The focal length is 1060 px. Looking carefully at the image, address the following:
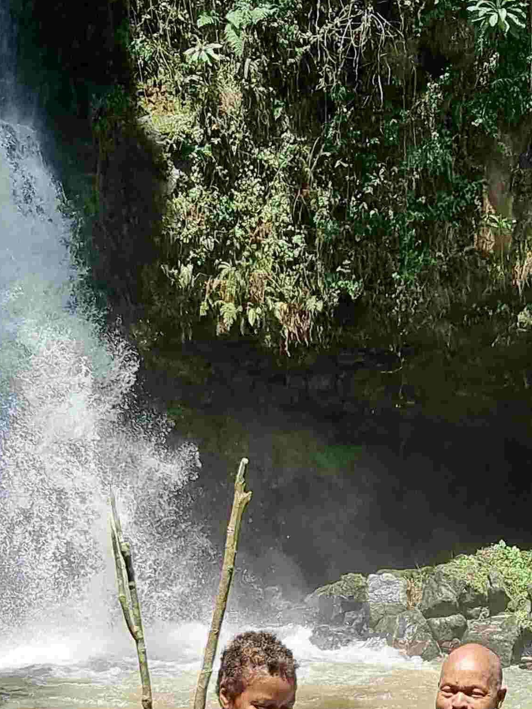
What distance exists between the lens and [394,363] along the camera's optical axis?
15.9 meters

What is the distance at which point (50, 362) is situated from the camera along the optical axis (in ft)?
52.3

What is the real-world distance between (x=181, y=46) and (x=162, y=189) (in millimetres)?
2088

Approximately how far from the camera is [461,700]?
119 inches

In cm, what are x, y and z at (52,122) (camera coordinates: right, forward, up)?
(-327, 1671, 355)

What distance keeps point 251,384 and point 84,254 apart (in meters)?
3.19

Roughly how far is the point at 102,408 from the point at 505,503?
657 centimetres

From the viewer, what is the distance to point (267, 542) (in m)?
17.2

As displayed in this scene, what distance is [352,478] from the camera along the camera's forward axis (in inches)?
680

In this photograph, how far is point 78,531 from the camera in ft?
51.4

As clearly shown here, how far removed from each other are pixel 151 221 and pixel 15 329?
260 centimetres

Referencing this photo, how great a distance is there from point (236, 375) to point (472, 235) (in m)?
4.18

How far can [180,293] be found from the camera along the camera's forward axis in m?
15.2

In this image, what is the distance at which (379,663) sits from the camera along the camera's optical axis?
12.1 m

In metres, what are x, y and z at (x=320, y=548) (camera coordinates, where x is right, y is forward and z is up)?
(0.91, 17.21, -3.20)

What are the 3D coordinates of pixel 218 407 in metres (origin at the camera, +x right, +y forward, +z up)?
(-0.75, 16.71, -0.85)

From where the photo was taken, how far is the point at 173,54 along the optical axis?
50.1 feet

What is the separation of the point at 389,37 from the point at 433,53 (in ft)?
2.43
